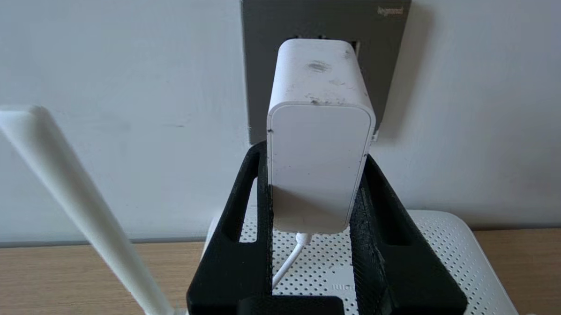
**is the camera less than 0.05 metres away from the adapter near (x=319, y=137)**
no

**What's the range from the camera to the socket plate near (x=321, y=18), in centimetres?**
17.0 centimetres

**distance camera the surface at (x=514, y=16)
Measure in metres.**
0.185 metres

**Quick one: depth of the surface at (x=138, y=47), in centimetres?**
18.6 centimetres

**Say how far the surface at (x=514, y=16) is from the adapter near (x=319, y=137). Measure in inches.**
7.2 inches

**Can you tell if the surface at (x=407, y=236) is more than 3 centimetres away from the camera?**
yes

